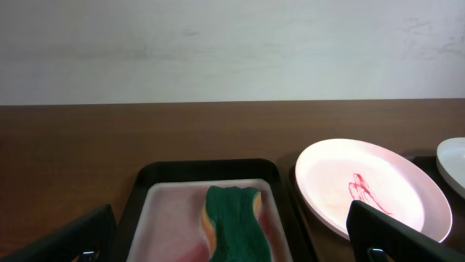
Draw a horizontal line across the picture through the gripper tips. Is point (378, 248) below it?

Yes.

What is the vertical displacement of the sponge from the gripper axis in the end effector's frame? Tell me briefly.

Should be 0.13m down.

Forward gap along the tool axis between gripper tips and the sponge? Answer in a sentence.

That'd be 0.10m.

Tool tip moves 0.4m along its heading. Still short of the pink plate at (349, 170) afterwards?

no

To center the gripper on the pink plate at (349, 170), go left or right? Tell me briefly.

Looks like right.

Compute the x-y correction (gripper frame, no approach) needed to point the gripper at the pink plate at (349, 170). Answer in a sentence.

Move 0.18m right and 0.14m down.

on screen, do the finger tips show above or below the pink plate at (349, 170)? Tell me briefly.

In the photo, the finger tips are below the pink plate at (349, 170).

